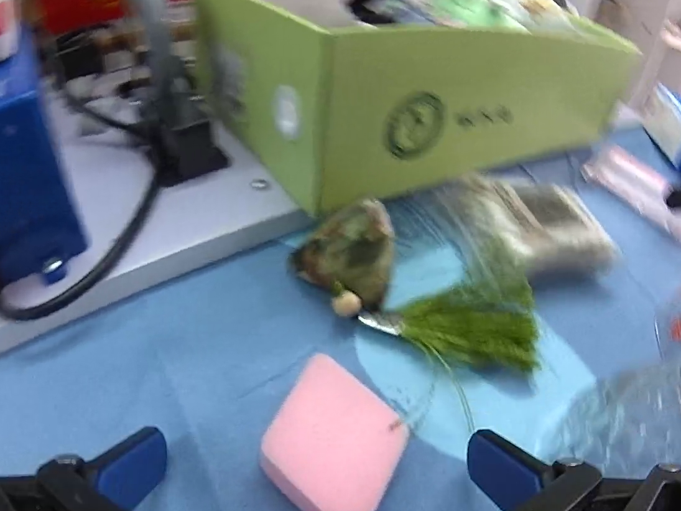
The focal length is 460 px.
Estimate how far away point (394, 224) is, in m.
0.235
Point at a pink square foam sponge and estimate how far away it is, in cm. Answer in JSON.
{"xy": [336, 476], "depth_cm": 13.3}
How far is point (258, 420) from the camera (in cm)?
16.3
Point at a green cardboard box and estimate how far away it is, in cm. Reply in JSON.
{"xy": [463, 93], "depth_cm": 19.5}
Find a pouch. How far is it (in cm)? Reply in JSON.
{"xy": [352, 261], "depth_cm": 17.9}
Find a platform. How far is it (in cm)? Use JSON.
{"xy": [109, 286], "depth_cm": 18.1}
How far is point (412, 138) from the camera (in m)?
0.200
